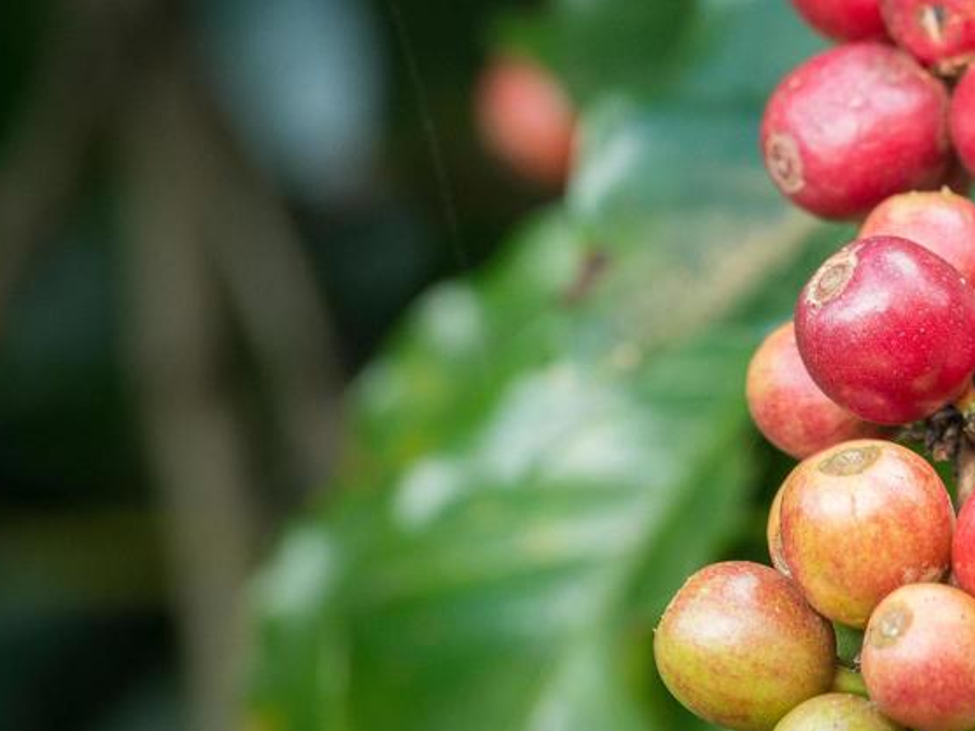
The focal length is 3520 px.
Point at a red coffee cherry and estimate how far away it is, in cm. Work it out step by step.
Location: (889, 330)
Edge pixels: (814, 276), (967, 386)
Span in pixels = √((967 − 814)² + (386 − 276)²) = 188 px
True span ≈ 1.3 cm
Depth = focal length × true span / span in pixels = 3520 × 1.3 / 188 = 24.3 cm
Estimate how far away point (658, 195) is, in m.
0.366
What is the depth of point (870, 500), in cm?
24.3
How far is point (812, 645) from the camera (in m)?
0.246
